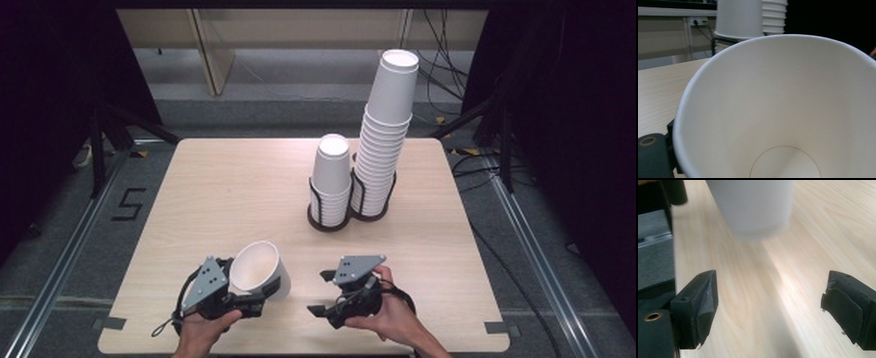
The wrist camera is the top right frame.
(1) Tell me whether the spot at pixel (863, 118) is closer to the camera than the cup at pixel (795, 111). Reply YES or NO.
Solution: YES
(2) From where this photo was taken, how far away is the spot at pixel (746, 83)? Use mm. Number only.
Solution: 110
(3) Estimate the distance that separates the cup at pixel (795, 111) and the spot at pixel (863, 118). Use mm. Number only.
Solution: 61
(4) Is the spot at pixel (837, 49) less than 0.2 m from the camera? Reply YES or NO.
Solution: YES
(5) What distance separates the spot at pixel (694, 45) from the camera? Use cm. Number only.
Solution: 167.2
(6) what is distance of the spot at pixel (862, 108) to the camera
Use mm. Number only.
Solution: 81
